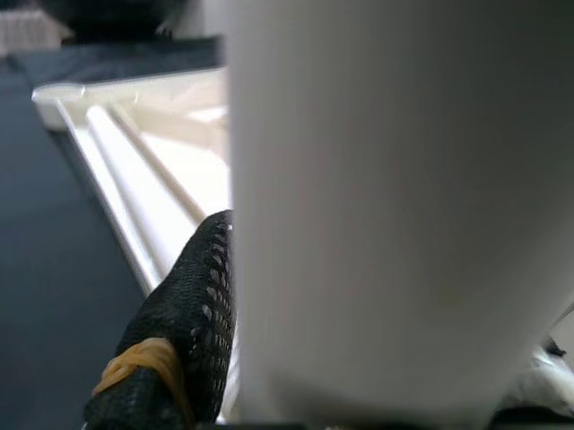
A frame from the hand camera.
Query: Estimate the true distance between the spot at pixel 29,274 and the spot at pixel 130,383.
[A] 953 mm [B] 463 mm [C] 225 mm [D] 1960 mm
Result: C
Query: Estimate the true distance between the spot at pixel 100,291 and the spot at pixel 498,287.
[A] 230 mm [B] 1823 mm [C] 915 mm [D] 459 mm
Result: A
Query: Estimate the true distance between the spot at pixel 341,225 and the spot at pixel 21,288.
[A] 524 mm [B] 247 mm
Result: B
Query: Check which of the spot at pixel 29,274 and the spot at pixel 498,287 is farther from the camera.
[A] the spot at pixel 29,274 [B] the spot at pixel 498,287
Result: A
